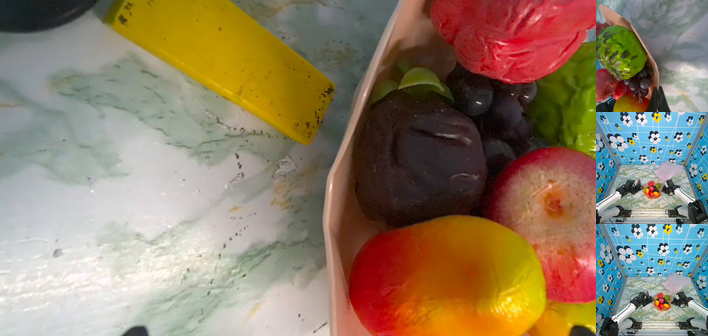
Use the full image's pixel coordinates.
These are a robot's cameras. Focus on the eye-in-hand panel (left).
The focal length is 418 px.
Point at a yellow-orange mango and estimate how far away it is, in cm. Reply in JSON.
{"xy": [444, 284], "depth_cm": 14.2}
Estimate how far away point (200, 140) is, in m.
0.172
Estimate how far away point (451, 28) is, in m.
0.182
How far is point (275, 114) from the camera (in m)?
0.178
